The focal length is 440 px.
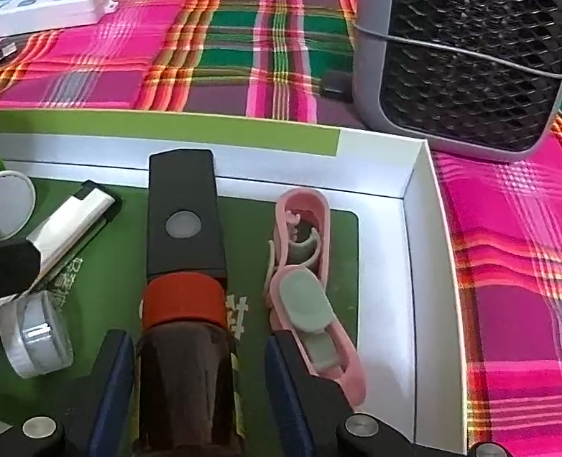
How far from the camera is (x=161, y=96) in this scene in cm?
24.8

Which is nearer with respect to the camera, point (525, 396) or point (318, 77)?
point (525, 396)

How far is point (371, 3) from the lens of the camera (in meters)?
0.182

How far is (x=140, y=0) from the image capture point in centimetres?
36.8

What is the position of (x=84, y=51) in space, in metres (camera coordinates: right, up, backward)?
(-0.144, 0.137, -0.293)

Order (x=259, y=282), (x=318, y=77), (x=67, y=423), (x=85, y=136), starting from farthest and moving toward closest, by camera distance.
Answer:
(x=318, y=77) → (x=85, y=136) → (x=259, y=282) → (x=67, y=423)

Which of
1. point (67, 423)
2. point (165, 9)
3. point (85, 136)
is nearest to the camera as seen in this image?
point (67, 423)

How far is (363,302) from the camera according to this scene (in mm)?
166

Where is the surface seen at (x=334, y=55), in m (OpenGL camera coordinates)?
(0.042, 0.122, -0.299)

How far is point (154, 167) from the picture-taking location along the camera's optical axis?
0.173 m

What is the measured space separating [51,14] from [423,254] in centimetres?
35.1

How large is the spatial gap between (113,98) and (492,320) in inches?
9.29

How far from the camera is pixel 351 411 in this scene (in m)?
0.087

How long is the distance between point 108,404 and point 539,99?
0.725 ft

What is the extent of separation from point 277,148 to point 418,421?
0.397 ft

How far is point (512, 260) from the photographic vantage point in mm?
186

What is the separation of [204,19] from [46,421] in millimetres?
341

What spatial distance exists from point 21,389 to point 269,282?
3.76 inches

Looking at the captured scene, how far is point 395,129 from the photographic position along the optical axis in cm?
21.8

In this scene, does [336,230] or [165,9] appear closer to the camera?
[336,230]

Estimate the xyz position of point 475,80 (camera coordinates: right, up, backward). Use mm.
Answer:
(96, 69, -190)

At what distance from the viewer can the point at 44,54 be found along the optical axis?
0.962 feet

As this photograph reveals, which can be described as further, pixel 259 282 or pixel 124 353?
pixel 259 282
